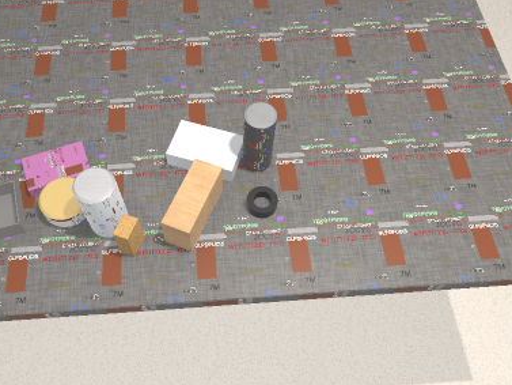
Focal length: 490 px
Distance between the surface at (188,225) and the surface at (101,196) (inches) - 5in
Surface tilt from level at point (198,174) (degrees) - 0 deg
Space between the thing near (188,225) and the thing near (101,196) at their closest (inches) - 3in
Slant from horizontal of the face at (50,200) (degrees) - 0 deg
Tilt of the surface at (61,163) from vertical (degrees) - 90 deg
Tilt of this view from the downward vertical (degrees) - 32 deg
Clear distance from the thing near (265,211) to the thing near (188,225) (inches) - 2in
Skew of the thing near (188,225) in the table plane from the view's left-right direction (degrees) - 69 deg
